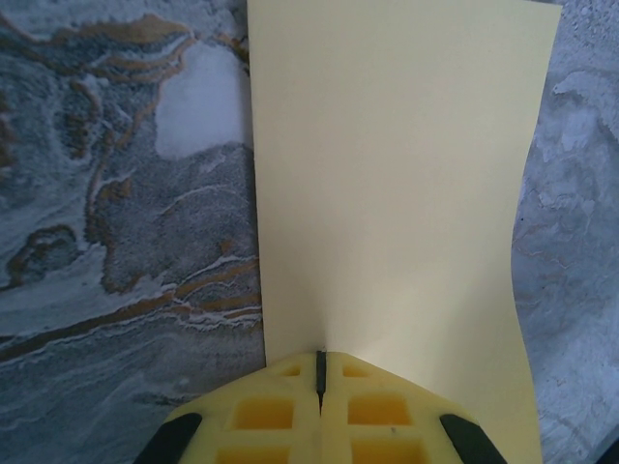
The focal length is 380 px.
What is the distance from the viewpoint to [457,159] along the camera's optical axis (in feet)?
0.33

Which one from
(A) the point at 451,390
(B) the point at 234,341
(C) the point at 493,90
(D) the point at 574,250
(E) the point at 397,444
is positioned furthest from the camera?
(D) the point at 574,250

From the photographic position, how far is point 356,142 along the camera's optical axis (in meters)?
0.08

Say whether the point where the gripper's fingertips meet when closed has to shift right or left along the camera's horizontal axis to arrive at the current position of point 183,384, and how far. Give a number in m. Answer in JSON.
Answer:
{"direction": "left", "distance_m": 0.027}

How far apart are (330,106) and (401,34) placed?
0.02 m

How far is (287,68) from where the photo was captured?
67 millimetres

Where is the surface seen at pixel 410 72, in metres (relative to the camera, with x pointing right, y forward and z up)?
(0.021, 0.084, 0.035)

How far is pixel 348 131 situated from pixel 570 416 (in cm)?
26.6

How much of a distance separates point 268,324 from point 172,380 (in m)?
0.02

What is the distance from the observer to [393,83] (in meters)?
0.08

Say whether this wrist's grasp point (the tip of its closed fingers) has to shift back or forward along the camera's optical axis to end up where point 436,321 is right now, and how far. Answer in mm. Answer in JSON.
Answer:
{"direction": "forward", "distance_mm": 25}

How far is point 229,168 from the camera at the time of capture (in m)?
0.07

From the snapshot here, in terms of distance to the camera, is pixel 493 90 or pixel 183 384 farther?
pixel 493 90

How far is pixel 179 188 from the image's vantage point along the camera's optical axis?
0.206 feet

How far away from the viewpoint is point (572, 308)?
0.607 feet

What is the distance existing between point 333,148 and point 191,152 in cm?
2.9

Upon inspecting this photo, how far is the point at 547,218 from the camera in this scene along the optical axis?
0.464ft

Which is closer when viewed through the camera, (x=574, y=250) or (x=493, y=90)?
(x=493, y=90)

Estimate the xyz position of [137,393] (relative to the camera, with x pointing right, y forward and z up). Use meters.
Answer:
(-0.033, 0.069, -0.030)

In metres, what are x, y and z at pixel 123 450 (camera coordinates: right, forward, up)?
(-0.036, 0.071, -0.041)

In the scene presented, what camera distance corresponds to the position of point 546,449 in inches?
9.26

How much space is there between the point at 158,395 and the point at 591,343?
0.25m

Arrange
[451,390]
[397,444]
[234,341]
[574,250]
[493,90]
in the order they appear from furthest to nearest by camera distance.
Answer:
[574,250]
[451,390]
[493,90]
[234,341]
[397,444]

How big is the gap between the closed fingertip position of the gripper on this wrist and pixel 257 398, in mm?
25

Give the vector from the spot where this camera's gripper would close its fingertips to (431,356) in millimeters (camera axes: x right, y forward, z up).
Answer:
(37, 29, -5)

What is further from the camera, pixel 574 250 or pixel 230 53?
pixel 574 250

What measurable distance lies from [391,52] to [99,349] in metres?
0.08
